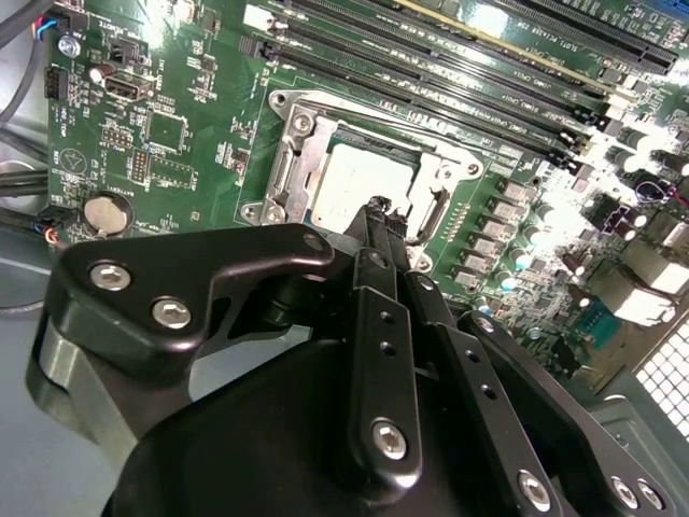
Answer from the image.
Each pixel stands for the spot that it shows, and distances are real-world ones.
The distance of the spot at pixel (x=616, y=232) from the spot at pixel (x=654, y=390) is about 3.1 in.
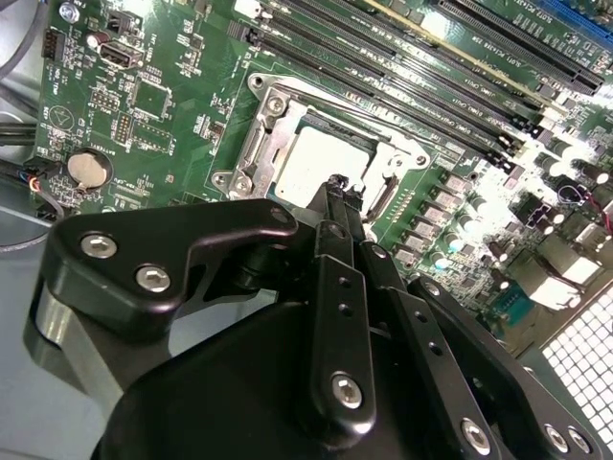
The distance of the spot at pixel (x=321, y=295) from the spot at pixel (x=127, y=372) is about 1.6 in.
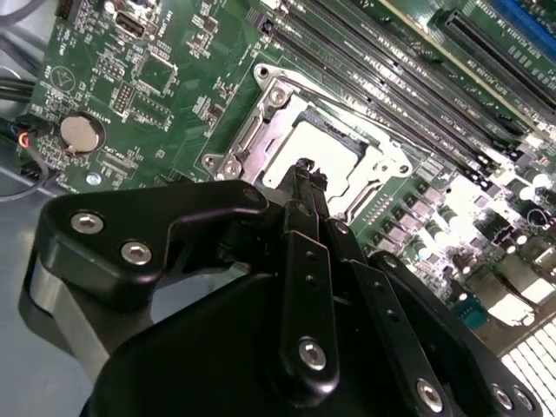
The distance of the spot at pixel (x=395, y=156) from the spot at pixel (x=420, y=388) is about 5.7 in.
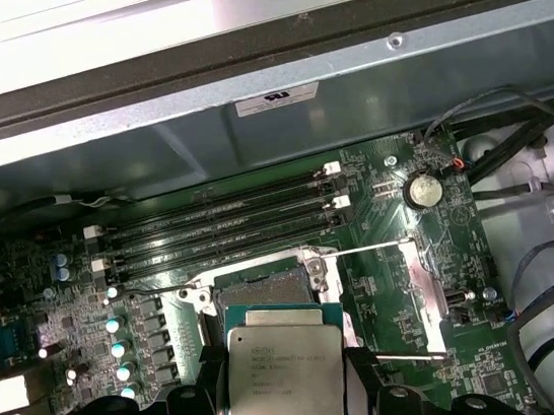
The distance of the spot at pixel (x=353, y=65) from the spot at pixel (x=337, y=342) is about 3.8 in.
